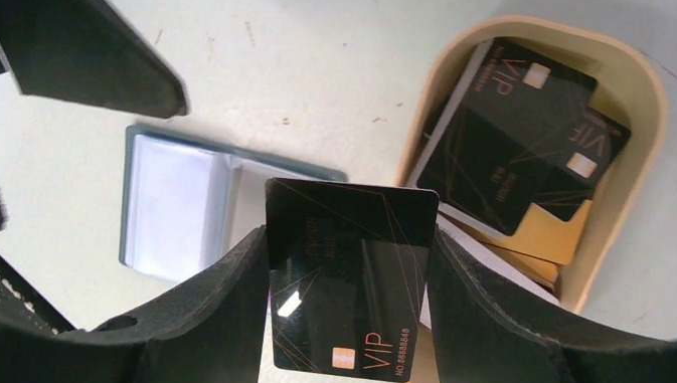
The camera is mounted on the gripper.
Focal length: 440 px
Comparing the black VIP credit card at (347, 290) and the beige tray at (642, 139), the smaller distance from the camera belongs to the black VIP credit card.
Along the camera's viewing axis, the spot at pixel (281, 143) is 27.3 cm out.
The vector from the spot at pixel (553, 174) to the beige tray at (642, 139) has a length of 3.9 cm.
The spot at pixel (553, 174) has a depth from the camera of 20.6 cm.
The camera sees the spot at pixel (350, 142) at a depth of 25.8 cm.
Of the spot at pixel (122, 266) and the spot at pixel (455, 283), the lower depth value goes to the spot at pixel (455, 283).
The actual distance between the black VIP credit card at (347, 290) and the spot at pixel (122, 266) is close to 24.8 cm.
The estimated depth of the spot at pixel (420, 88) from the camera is 24.0 cm.
